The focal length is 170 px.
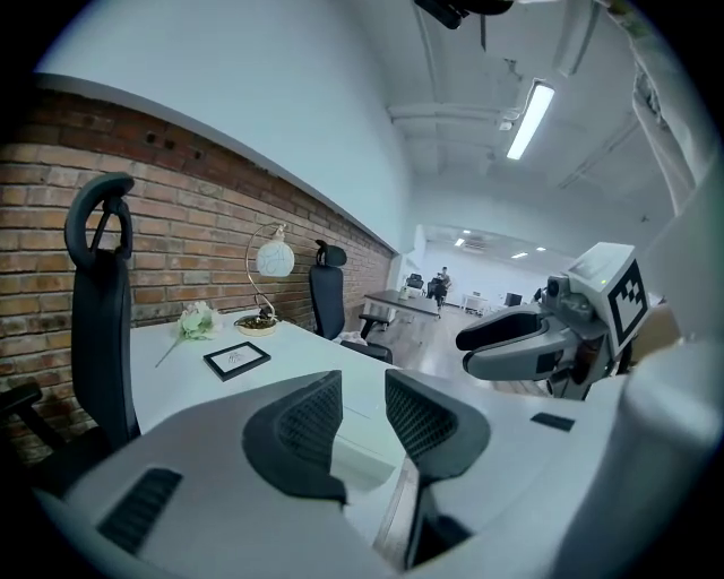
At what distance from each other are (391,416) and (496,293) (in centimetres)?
640.3

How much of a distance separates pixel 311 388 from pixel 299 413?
1.5 cm

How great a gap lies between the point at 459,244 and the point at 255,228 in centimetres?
588.1

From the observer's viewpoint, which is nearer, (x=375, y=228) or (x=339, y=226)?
(x=339, y=226)

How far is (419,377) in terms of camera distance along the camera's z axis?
9.1 cm

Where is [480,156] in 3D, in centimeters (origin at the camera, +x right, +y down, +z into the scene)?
(187.5, -210.8, 197.5)

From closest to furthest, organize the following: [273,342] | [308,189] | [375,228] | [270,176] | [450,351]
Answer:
[273,342], [270,176], [308,189], [375,228], [450,351]

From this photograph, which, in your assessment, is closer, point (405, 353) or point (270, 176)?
point (270, 176)

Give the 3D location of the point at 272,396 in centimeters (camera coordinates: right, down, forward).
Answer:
(-4.5, 5.4, 7.2)

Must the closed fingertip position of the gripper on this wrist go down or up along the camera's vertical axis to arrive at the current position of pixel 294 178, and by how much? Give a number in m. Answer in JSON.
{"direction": "up", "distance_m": 0.590}

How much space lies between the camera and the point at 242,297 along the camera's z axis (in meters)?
0.732

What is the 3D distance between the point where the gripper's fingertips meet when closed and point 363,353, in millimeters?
735

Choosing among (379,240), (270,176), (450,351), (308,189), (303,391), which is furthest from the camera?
(450,351)

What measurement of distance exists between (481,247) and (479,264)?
560 mm

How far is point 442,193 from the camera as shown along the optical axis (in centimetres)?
271.2

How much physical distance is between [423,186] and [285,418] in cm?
361.4

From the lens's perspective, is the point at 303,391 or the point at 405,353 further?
the point at 405,353

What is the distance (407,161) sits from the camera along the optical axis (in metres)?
2.255

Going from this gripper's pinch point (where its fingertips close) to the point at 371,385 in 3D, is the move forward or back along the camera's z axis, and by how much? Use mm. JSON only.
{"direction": "forward", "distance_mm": 291}

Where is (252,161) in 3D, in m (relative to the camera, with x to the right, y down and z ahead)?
(-0.460, -0.542, 0.548)

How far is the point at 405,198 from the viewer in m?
2.577

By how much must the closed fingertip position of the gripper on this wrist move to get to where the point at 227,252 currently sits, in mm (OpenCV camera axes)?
(-587, -212, 512)

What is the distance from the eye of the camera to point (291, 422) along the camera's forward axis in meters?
0.063

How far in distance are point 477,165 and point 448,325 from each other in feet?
11.617

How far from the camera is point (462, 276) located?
5225mm

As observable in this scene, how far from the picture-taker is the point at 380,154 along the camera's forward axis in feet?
4.665

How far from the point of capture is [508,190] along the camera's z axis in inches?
88.00
